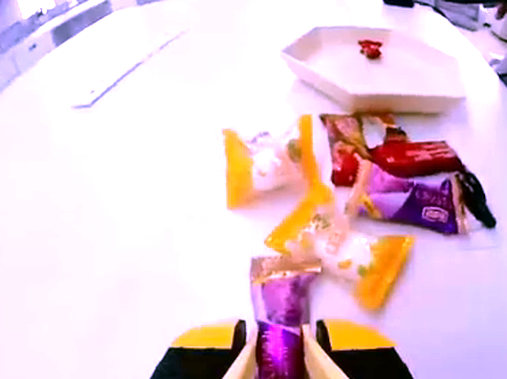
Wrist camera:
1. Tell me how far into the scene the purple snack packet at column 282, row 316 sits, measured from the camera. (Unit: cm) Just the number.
12.7
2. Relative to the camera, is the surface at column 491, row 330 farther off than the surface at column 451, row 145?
no
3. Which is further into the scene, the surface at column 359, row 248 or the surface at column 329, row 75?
surface at column 329, row 75
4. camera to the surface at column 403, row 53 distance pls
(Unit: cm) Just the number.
32.4
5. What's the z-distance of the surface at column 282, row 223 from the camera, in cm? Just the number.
16.0
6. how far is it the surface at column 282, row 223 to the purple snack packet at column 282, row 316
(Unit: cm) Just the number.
5.3
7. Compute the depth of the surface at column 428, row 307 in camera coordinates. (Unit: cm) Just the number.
13.0
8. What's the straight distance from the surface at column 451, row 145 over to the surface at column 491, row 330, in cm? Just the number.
16.7
